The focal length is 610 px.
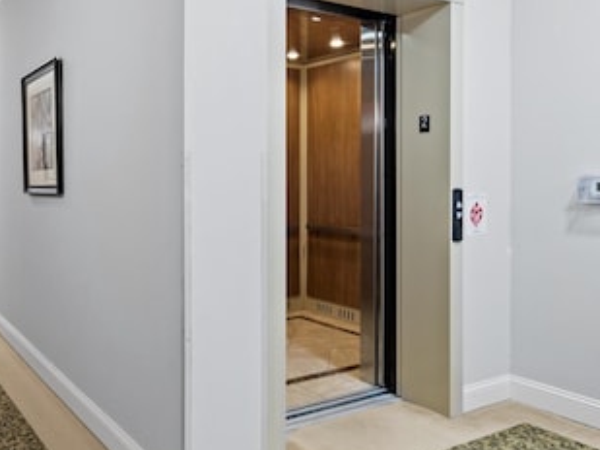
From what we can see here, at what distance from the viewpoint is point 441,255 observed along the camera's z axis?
3.38 meters

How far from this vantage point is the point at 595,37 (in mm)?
3305

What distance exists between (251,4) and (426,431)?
2.23 meters

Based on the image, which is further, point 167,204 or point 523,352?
point 523,352

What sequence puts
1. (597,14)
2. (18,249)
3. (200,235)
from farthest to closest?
(18,249) → (597,14) → (200,235)

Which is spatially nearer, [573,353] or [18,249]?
[573,353]

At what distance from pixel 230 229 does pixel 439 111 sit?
156 centimetres

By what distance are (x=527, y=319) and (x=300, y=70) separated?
10.4 ft

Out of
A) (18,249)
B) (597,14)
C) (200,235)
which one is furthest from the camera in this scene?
(18,249)

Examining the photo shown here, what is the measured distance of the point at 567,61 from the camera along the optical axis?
3412mm

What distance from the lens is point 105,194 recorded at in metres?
2.77

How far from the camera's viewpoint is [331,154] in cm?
557

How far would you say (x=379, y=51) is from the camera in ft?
11.7

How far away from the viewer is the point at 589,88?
3343mm

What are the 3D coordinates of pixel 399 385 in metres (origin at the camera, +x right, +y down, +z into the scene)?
(0.54, 0.90, 3.66)

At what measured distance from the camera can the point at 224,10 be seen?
2212 millimetres

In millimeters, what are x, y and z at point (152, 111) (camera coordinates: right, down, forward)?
(-586, -450, 2333)

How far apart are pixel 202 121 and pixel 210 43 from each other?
287 mm

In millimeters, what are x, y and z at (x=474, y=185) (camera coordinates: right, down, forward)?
(920, -225, 3475)

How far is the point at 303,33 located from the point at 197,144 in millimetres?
2857

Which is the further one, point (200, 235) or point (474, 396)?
point (474, 396)

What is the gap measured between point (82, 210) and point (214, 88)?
4.05ft

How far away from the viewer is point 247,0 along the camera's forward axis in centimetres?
228
